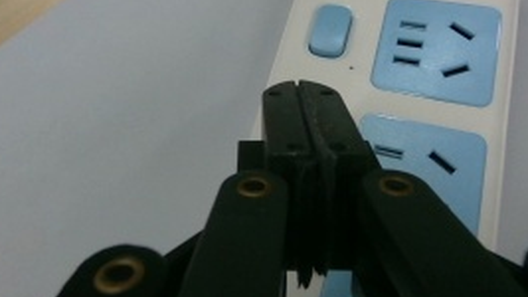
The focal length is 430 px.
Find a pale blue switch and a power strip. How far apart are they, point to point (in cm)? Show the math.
Pale blue switch: at (329, 30), depth: about 14.1 cm
Power strip: at (408, 48), depth: about 13.4 cm
Offset across the image: about 2.4 cm
Depth offset = 14.1 - 13.4 = 0.7 cm
Distance = sqrt(offset across the image^2 + depth offset^2) = sqrt(2.4^2 + 0.7^2) = 2.5 cm
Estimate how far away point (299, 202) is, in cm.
7.6
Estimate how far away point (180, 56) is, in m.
0.188
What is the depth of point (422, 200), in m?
0.067
